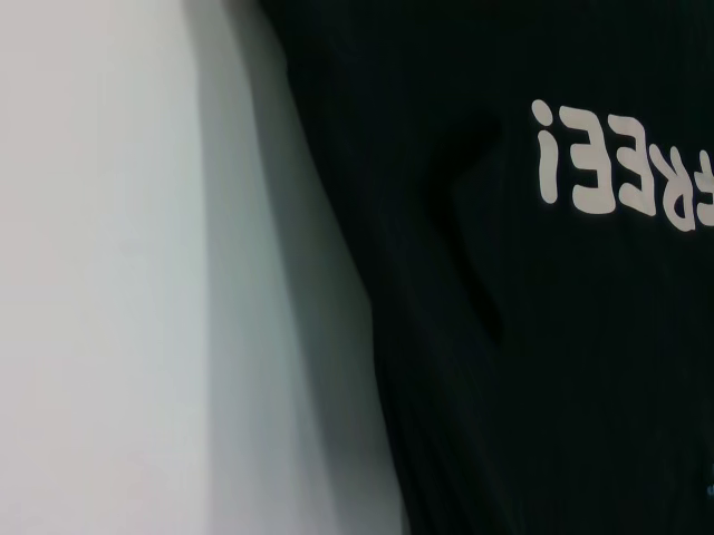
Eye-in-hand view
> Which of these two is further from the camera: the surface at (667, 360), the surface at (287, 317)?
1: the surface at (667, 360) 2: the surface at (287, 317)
1
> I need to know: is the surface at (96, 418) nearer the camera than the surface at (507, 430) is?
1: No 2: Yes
2
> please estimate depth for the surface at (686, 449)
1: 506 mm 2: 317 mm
2
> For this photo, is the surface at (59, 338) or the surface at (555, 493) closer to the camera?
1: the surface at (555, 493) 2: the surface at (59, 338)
2
